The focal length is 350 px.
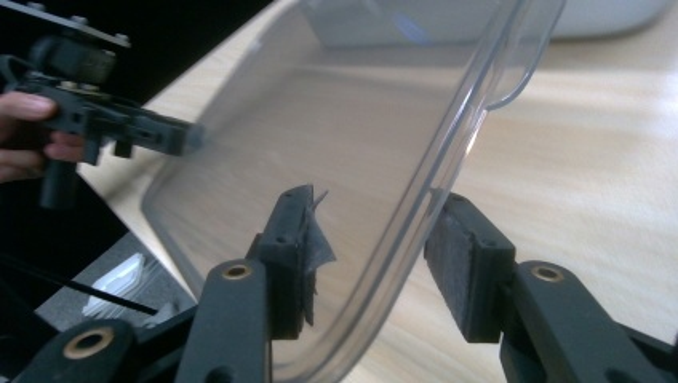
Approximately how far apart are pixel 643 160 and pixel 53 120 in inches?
15.16

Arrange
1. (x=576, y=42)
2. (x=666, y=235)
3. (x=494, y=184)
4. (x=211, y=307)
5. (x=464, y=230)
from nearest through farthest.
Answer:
1. (x=211, y=307)
2. (x=464, y=230)
3. (x=666, y=235)
4. (x=494, y=184)
5. (x=576, y=42)

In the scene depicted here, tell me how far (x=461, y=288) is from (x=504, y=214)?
3.94 inches

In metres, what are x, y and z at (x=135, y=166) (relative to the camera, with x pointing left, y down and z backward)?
(0.219, -0.026, -0.372)

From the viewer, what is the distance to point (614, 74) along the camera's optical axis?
0.191 m

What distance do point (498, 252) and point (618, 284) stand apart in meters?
0.094

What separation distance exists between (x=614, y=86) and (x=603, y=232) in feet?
0.306

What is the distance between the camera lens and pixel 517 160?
0.598 feet

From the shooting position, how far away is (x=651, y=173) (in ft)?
0.491

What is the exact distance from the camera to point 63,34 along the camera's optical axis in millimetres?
283

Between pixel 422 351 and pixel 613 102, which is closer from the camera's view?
pixel 422 351

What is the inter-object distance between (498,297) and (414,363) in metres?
0.082

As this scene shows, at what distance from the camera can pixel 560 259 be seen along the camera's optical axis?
14.4 cm

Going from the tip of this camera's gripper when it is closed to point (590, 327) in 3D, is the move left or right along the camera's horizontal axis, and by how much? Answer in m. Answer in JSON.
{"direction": "right", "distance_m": 0.032}

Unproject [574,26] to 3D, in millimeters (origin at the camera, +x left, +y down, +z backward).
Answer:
(-151, -106, -220)

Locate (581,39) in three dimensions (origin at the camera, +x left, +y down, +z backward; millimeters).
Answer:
(-155, -97, -220)

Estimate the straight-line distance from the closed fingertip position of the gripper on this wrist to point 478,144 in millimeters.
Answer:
117

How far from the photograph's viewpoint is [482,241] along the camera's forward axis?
0.076m

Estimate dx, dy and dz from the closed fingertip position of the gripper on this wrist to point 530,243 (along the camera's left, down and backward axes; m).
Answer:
(-0.076, 0.017, -0.040)

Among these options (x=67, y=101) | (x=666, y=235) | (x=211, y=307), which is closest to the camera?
(x=211, y=307)

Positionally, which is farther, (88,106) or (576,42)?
(88,106)

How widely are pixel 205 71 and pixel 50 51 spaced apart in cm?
21.2

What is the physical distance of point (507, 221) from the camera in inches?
6.43

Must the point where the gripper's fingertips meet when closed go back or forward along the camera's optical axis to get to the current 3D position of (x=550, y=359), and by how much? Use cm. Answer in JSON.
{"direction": "back", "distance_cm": 5.9}

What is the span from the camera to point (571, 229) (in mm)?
149

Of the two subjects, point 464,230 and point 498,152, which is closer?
point 464,230

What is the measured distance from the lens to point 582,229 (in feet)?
0.483
